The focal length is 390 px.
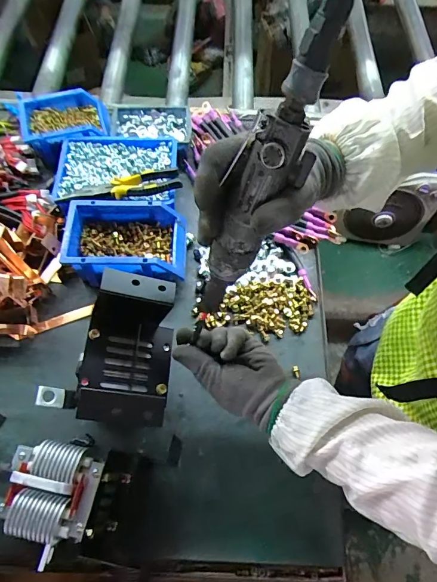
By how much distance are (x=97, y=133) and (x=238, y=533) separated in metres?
0.65

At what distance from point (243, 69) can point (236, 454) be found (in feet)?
2.62

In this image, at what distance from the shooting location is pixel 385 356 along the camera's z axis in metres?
0.69

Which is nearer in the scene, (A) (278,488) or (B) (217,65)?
(A) (278,488)

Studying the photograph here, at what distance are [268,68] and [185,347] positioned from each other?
174.3 cm

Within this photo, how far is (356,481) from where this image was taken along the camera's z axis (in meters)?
0.33

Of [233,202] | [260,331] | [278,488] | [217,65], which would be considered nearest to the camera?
[233,202]

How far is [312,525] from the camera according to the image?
1.571 feet

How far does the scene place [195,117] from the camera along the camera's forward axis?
787 mm

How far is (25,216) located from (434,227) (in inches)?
63.37

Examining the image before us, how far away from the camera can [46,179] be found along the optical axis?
0.69 metres

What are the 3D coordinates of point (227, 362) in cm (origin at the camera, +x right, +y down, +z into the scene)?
(1.0, 8.0, 43.2)

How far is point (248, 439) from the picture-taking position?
0.52 m

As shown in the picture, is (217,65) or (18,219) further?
(217,65)

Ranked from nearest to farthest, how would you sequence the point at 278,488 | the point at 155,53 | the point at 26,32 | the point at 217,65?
1. the point at 278,488
2. the point at 26,32
3. the point at 217,65
4. the point at 155,53

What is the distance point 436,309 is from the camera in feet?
1.54

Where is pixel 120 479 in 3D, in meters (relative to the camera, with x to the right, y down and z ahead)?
(-0.123, 0.238, 0.492)

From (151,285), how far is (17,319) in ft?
0.89

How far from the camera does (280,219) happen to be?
0.30m

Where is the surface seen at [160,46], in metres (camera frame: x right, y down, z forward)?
(-0.298, -1.253, 1.998)

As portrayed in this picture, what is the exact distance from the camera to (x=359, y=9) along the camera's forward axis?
110.2 cm

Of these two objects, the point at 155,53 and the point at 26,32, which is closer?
the point at 26,32

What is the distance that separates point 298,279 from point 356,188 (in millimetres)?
278
